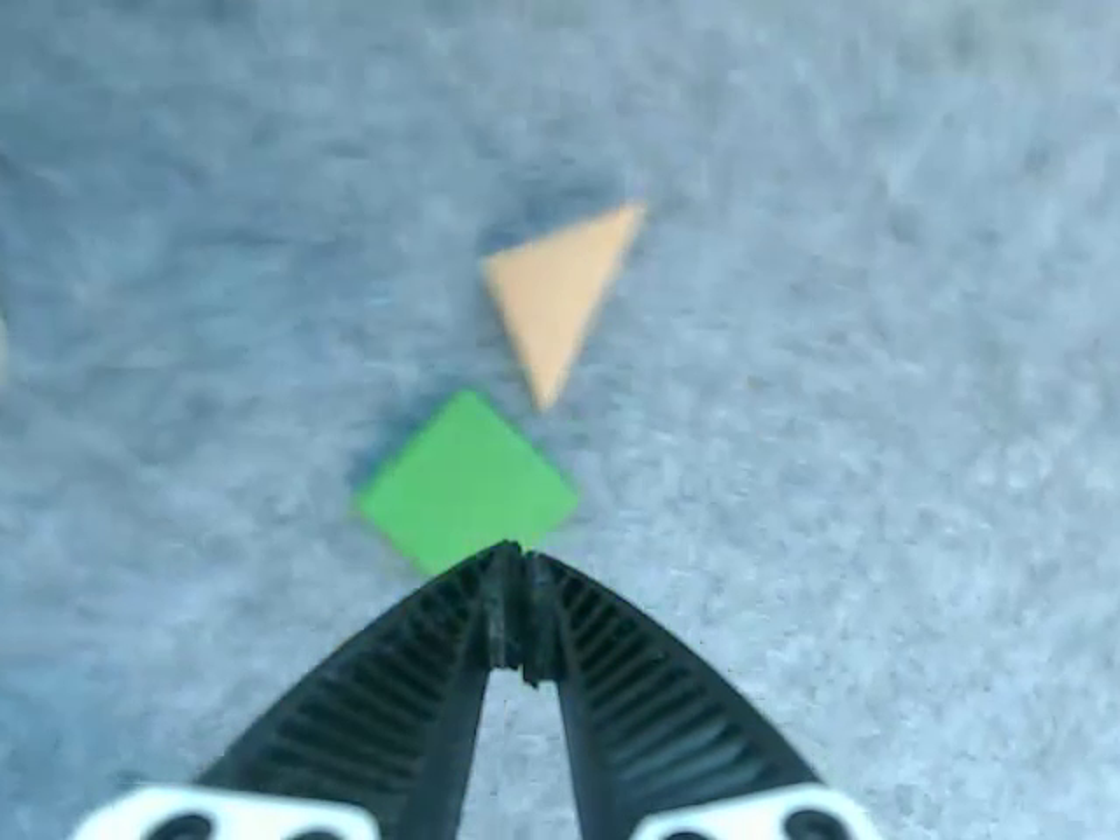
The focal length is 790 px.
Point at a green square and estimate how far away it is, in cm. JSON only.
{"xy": [468, 485], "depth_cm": 16.5}
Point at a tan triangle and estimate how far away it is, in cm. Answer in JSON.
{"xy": [550, 280], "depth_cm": 15.7}
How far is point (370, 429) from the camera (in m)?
0.169
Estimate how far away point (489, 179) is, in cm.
16.2
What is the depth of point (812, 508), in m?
0.186
